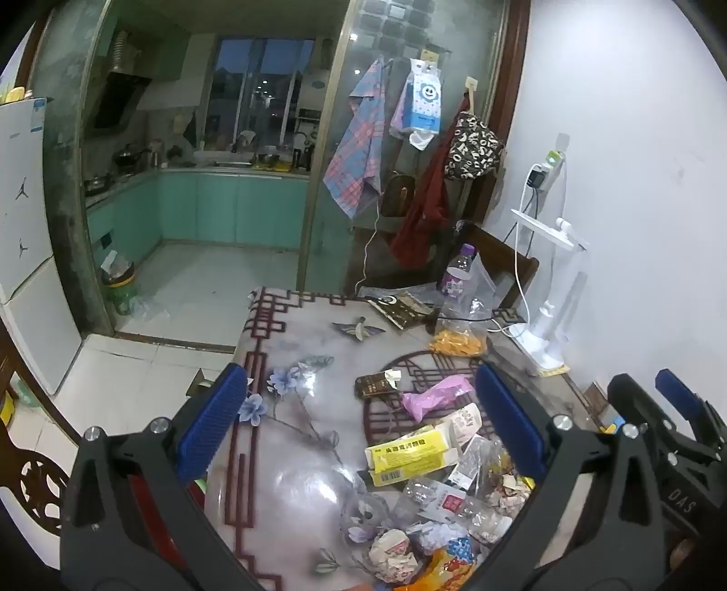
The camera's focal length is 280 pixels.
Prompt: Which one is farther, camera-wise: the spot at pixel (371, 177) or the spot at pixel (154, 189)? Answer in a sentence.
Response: In terms of distance to the camera, between the spot at pixel (371, 177) and the spot at pixel (154, 189) the larger belongs to the spot at pixel (154, 189).

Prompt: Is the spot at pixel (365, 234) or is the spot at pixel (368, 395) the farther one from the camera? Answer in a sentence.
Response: Depth comparison of the spot at pixel (365, 234) and the spot at pixel (368, 395): the farther is the spot at pixel (365, 234).

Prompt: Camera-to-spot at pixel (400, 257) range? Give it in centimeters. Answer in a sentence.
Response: In camera coordinates, the spot at pixel (400, 257) has a depth of 123.0 cm.

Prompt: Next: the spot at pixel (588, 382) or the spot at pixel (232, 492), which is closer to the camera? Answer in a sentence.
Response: The nearer to the camera, of the spot at pixel (588, 382) and the spot at pixel (232, 492), is the spot at pixel (232, 492).

